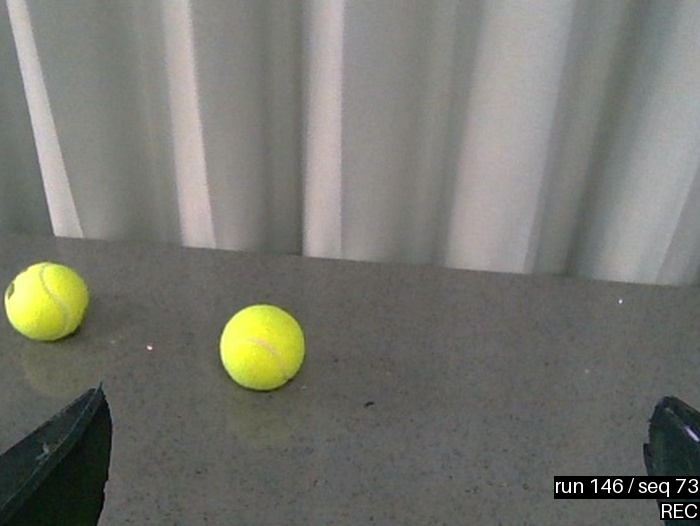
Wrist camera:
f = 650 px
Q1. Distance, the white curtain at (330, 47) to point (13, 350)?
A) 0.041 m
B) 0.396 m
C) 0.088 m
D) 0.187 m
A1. B

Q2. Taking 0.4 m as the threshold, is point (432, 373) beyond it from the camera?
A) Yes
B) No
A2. A

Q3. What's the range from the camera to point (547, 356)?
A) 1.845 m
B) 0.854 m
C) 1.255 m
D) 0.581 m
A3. D

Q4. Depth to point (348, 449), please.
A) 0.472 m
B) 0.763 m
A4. A

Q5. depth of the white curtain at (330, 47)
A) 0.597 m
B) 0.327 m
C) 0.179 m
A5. A

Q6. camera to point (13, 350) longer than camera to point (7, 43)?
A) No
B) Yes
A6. A

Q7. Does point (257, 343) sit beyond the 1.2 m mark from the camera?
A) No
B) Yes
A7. A

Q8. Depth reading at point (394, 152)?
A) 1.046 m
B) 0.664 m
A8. B

